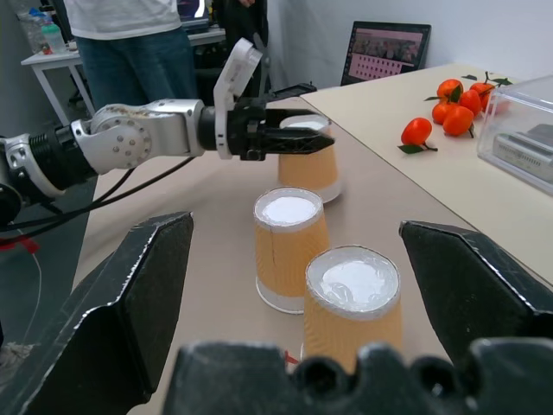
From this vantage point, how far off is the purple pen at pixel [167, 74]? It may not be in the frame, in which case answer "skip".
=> skip
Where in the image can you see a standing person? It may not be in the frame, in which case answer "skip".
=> [130, 34]
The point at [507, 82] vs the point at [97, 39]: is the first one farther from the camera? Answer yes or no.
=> no
